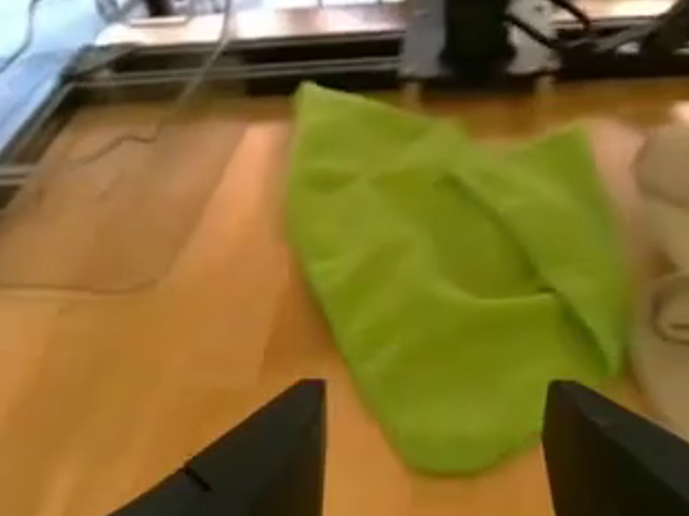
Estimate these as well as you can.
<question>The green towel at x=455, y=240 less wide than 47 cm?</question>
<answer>yes</answer>
